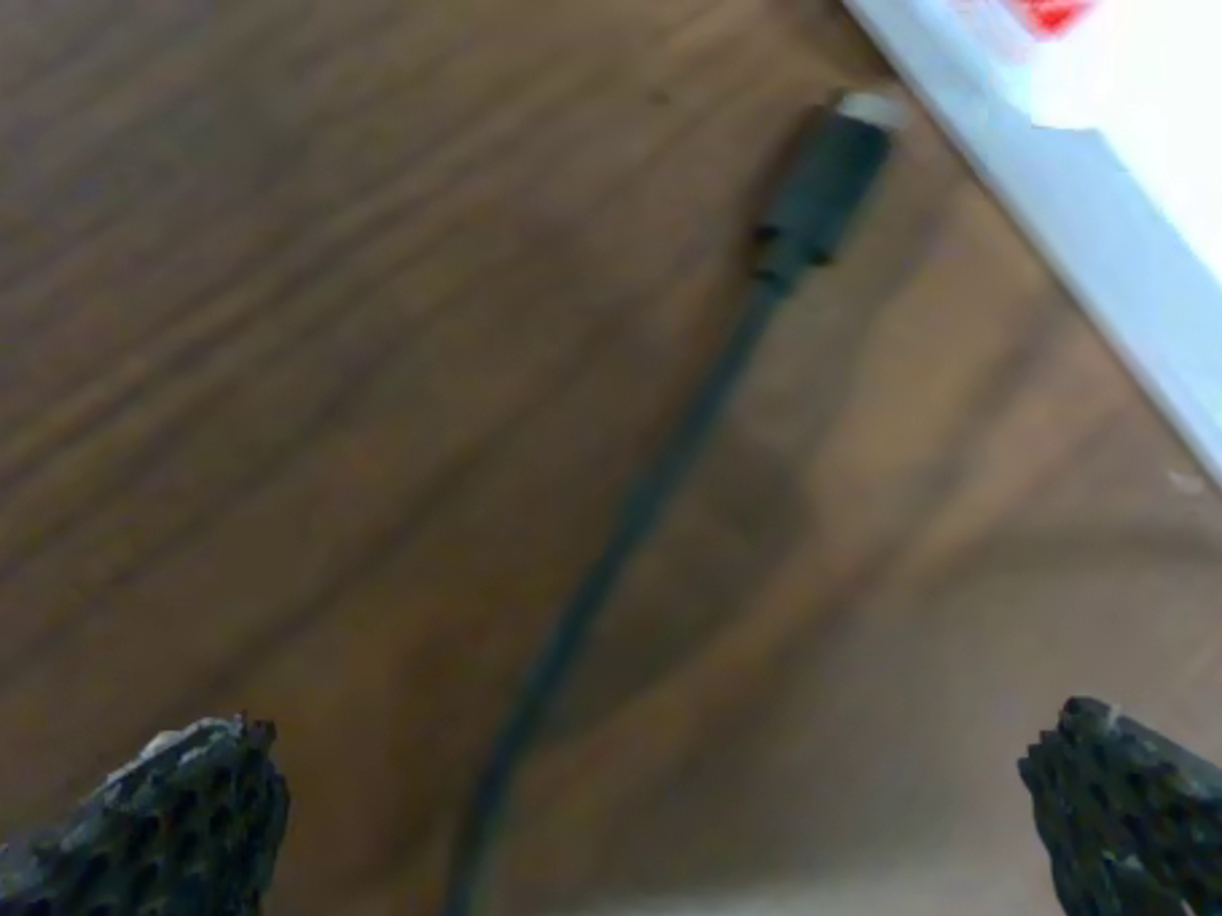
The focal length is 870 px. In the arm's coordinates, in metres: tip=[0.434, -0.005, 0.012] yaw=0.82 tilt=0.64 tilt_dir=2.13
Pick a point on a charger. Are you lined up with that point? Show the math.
Charger: at (643, 525)
Going straight down, the gripper lands at: (606, 773)
Gap right in the image: about 0.005 m
Gap up in the image: about 0.033 m
Image right, in the arm's axes = (cos(yaw), sin(yaw)) = (cos(0.82), sin(0.82)) = (0.682, 0.731)
Image up, in the arm's axes = (-sin(yaw), cos(yaw)) = (-0.731, 0.682)
Move = gap right * image right + gap up * image up = 0.005 * (0.682, 0.731) + 0.033 * (-0.731, 0.682) = (-0.021, 0.026) m
Goal = tip + move = (0.434, -0.005) + (-0.021, 0.026) = (0.413, 0.021) m
Length of the move = sqrt((-0.021)^2 + 0.026^2) = 0.033 m
Lined up (within 0.02 m)? 0.033 >= 0.02, so no
